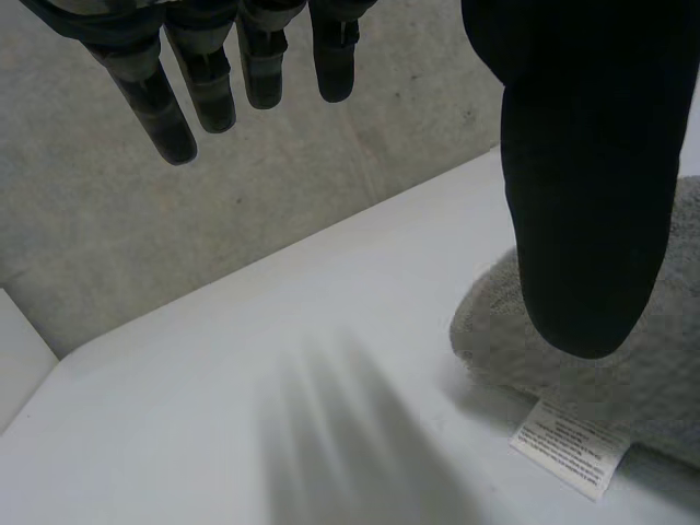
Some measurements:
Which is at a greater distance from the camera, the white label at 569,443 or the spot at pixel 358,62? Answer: spot at pixel 358,62
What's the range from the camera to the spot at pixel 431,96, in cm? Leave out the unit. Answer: 72.4
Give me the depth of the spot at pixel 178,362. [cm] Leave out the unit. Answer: 45.3
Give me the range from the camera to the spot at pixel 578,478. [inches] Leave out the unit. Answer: 6.8
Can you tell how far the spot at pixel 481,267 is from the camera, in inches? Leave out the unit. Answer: 14.7
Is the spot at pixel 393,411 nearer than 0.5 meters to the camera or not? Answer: yes
